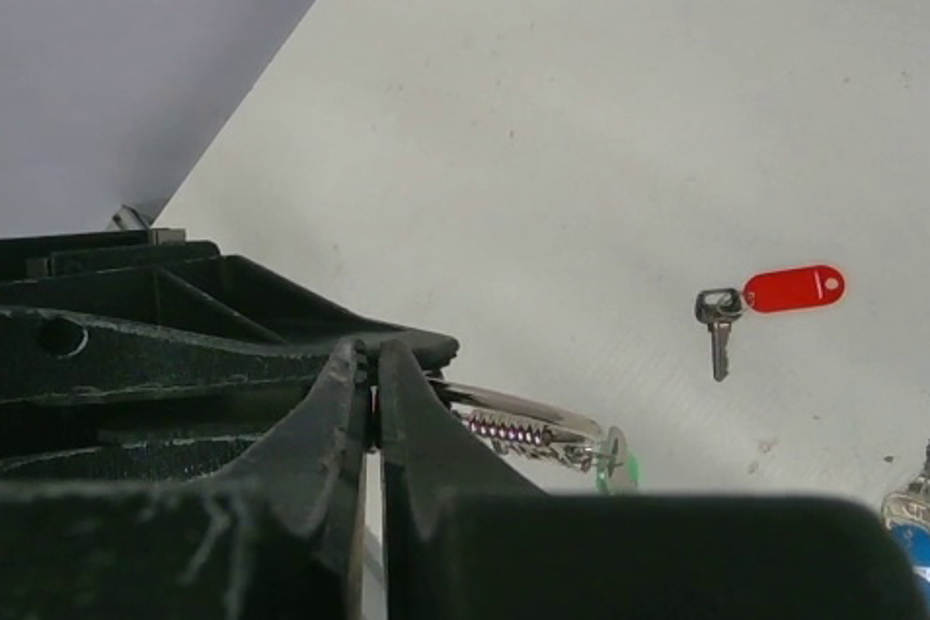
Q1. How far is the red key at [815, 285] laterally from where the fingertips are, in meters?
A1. right 0.232 m

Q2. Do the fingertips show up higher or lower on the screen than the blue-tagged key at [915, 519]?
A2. higher

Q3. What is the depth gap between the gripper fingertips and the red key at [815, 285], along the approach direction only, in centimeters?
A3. ~16.7 cm

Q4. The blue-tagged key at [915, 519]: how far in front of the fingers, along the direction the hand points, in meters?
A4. ~0.049 m

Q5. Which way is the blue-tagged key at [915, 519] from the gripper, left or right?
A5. right

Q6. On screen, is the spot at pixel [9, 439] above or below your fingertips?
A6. below

